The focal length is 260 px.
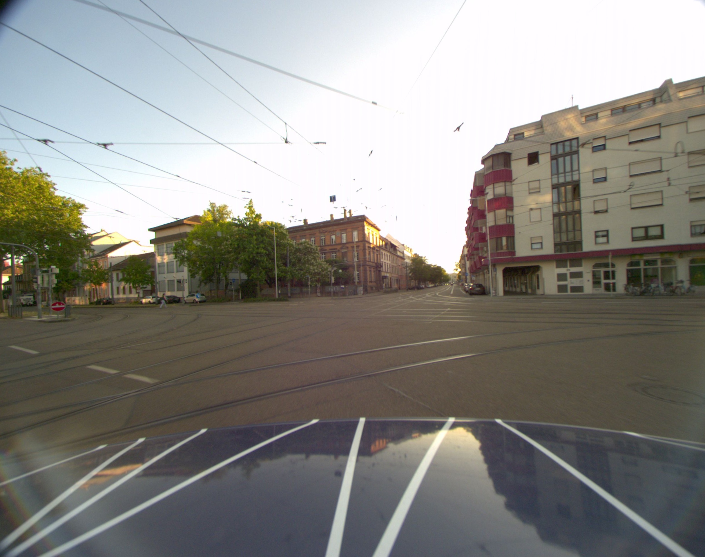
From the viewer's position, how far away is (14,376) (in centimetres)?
609

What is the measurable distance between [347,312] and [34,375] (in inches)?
490

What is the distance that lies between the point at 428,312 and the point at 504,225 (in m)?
17.3

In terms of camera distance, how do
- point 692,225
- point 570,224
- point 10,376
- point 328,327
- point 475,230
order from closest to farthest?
1. point 10,376
2. point 328,327
3. point 692,225
4. point 570,224
5. point 475,230

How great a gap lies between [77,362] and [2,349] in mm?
5512

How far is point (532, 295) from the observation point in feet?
79.4

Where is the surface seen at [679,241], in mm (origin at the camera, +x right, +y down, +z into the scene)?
(26521, -3004, 20376)

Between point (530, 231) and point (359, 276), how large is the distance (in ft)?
114

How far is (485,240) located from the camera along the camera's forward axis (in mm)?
30440

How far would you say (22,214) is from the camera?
25.3 m

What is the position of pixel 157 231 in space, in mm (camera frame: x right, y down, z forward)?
(-40534, -9761, 57148)

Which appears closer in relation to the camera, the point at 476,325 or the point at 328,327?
the point at 476,325

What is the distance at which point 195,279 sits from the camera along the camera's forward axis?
2088 inches

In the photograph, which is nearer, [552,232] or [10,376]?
[10,376]

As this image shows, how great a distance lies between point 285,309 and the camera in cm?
2088

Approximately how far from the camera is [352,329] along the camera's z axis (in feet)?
33.2

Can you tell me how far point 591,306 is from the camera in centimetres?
1313

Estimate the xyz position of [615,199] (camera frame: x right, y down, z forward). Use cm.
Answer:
(2300, -688, 2232)

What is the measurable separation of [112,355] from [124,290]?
238 feet

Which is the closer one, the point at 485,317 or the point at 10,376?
the point at 10,376

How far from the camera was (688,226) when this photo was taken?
66.1ft

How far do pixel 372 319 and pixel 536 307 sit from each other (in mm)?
9453

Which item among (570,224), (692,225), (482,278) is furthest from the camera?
(482,278)
